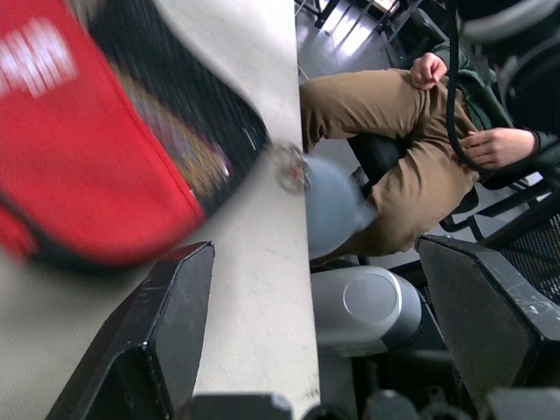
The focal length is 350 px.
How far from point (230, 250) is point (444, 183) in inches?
34.06

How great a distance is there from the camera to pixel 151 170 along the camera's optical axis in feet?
0.462

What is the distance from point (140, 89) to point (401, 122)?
36.33 inches

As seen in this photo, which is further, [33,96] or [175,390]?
[33,96]

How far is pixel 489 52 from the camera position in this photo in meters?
0.214

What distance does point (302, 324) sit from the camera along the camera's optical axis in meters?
0.159

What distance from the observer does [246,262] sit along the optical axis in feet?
0.529

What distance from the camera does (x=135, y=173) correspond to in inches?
5.36

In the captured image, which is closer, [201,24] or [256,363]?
[256,363]

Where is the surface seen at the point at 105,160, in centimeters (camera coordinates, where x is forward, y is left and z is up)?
(13.2, 6.7, 1.9)

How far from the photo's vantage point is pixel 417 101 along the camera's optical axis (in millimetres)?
968

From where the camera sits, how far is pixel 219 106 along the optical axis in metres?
0.186

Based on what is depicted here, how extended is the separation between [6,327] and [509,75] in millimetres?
284

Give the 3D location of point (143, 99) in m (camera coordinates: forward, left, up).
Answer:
(0.158, 0.063, 0.051)

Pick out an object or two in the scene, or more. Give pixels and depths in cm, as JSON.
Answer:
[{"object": "seated person", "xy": [393, 131], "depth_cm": 97.2}]

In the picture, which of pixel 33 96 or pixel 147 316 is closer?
pixel 147 316

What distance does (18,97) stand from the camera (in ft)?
0.409

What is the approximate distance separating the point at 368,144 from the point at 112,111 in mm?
864
